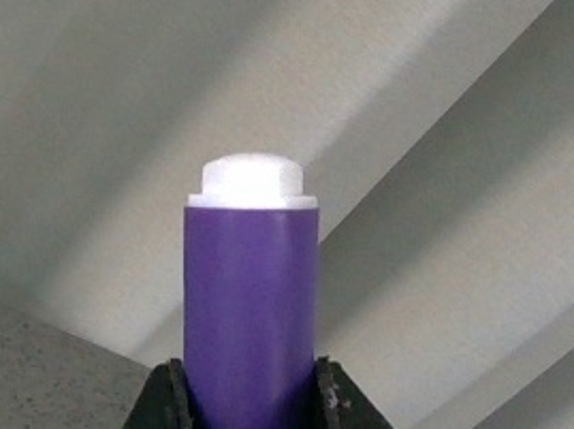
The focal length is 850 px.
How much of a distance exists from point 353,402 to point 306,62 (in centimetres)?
25.5

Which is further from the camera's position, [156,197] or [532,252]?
[532,252]

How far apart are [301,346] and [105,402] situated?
289 millimetres

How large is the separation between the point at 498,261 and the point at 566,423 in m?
0.162

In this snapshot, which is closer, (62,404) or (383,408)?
(62,404)

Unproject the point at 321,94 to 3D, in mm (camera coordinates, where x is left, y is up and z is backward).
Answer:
(-12, 46, -332)

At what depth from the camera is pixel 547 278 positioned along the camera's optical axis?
40.8 cm

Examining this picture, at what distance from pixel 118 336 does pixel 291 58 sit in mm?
152

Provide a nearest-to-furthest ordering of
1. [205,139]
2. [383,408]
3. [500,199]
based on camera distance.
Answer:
[205,139] → [500,199] → [383,408]

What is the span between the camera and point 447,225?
0.415m

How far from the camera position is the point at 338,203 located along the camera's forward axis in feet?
1.219

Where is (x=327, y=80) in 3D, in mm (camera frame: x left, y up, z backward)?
(-15, 51, -330)

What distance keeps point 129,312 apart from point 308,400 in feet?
0.997

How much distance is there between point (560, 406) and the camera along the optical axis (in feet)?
1.699

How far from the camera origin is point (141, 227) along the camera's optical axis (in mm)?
376

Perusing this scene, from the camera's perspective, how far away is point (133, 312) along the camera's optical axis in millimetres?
385

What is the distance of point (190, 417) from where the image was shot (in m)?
0.088

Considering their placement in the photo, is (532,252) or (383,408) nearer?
(532,252)

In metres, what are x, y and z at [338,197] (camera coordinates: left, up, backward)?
(-0.021, 0.007, -0.367)

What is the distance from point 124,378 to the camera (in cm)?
38.4

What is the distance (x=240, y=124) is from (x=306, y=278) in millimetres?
263

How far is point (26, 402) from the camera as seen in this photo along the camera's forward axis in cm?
32.7

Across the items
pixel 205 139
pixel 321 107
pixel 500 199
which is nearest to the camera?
pixel 321 107
